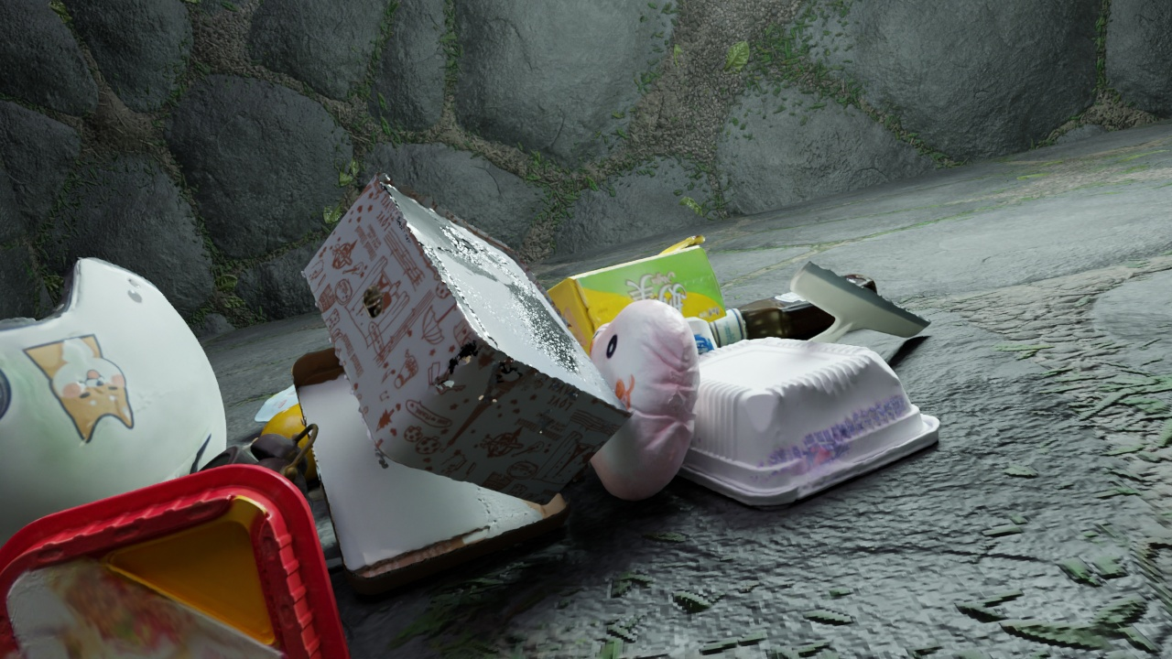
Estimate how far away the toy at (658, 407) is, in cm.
53.2
